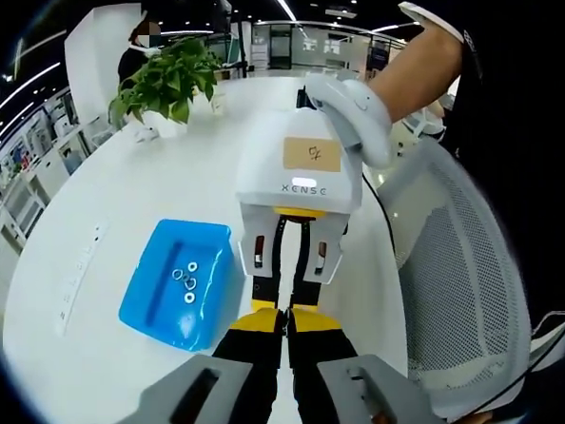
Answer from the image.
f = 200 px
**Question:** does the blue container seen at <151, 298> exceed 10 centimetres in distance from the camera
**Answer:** Yes

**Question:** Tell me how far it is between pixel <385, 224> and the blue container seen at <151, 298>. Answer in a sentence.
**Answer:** It's about 40.5 centimetres.

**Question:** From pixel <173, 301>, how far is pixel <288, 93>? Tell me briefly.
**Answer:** ~107.6 centimetres

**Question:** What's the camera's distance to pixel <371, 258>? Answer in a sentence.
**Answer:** I'd estimate 28.5 centimetres.

